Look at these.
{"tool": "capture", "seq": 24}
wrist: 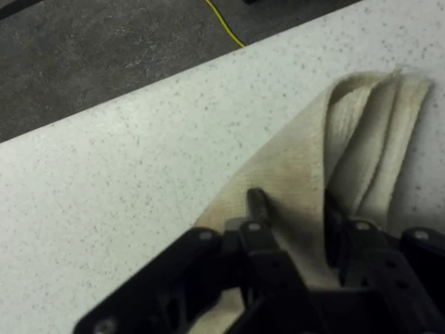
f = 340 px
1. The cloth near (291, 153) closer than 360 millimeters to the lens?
yes
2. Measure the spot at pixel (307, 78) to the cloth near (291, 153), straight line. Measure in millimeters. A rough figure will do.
approximately 44 millimeters
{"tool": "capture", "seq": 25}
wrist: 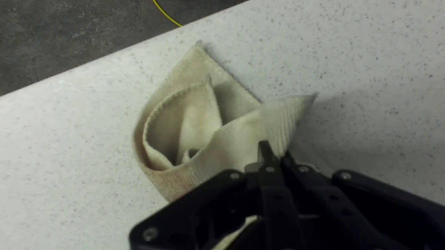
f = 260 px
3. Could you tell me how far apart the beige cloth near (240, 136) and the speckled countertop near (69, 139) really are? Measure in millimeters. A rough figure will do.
approximately 161 millimeters
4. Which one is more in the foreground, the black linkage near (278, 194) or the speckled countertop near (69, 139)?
the black linkage
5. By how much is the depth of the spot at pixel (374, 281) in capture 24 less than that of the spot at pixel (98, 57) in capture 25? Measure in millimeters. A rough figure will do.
1048 millimeters
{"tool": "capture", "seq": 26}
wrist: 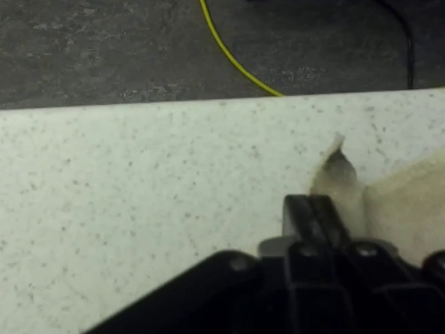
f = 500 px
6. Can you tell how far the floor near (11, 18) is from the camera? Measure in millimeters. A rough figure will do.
approximately 1200 millimeters
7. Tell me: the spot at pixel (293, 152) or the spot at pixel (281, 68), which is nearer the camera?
the spot at pixel (293, 152)
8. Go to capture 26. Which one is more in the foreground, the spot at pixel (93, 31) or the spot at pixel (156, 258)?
the spot at pixel (156, 258)
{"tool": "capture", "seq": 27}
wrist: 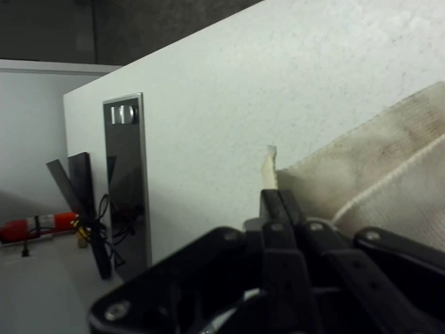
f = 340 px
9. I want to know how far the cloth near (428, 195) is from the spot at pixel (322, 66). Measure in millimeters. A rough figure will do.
approximately 184 millimeters
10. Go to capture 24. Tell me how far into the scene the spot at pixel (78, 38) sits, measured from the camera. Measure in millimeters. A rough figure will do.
approximately 1356 millimeters
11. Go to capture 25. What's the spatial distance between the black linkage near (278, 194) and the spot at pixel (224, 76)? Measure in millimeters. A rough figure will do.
approximately 127 millimeters
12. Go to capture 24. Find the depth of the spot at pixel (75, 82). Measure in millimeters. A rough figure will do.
approximately 1388 millimeters
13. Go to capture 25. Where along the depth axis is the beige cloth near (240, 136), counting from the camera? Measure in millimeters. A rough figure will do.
approximately 186 millimeters
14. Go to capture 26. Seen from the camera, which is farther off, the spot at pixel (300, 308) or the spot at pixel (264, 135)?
the spot at pixel (264, 135)
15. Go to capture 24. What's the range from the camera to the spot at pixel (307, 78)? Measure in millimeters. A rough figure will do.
approximately 170 millimeters
